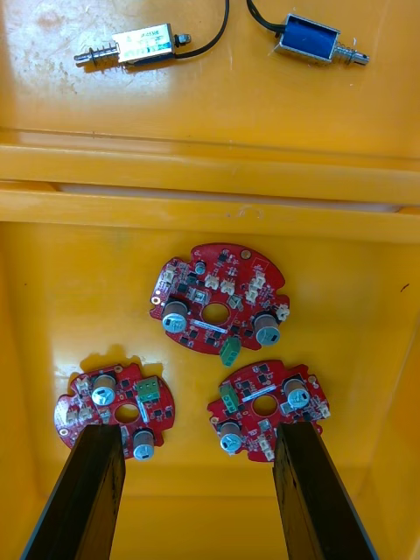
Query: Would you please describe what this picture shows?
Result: A gripper is held over yellow trays, one containing three red circuit boards and the other two small metal devices with springs and cables.
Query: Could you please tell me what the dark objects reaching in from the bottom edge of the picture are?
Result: The gripper's fingers
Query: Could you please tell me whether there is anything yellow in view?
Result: Yes, there is.
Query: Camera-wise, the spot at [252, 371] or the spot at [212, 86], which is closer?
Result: the spot at [212, 86]
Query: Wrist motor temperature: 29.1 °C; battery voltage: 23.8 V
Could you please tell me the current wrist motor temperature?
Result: The wrist motor temperature is 29.1 °C.
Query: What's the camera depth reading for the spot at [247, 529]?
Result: 12.1 in
